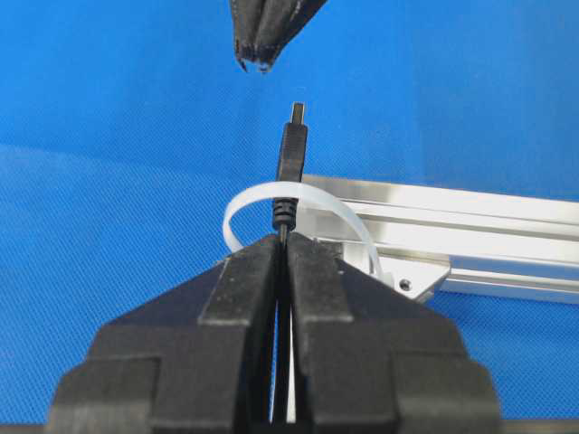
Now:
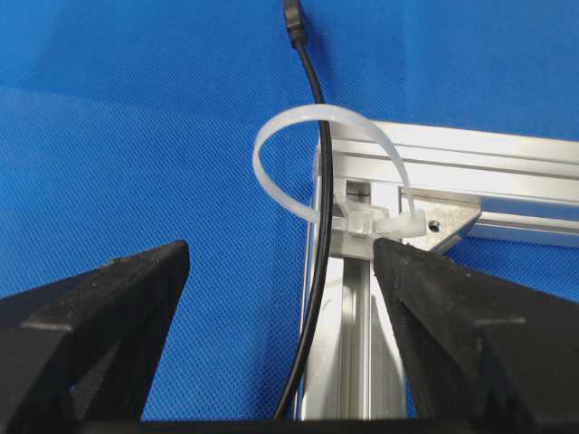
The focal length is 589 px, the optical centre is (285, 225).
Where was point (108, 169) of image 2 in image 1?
[88, 225]
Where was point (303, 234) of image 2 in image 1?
hidden
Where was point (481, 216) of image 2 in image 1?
[452, 272]
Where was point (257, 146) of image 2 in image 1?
[227, 216]
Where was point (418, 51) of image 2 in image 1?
[395, 104]
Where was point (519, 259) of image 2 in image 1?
[492, 313]
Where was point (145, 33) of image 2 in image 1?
[129, 89]
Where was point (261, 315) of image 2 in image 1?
hidden
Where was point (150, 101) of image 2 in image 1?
[132, 156]
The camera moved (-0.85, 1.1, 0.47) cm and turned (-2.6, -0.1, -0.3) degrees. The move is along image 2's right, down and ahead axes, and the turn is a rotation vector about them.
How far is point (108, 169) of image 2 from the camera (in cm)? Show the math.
In image 1: (88, 225)
Lens distortion: small
Without the rotation = (88, 225) rotated by (2.6, 0.1, 0.3) degrees = (89, 197)
Parallax in y = 197 − 169 = 28 px
Pixels from centre = 197 − 225 = -28 px
Depth = (focal length × move down − pixels from centre × move ahead) ÷ parallax = (589 × 1.1 − (-28) × 0.47) ÷ 28 = (647.9 − (-13.16)) ÷ 28 = 661.06 ÷ 28 = 23.6 cm
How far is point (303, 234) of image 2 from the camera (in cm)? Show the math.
In image 1: hidden, so can't triangulate
Depth ≈ 22.0 cm
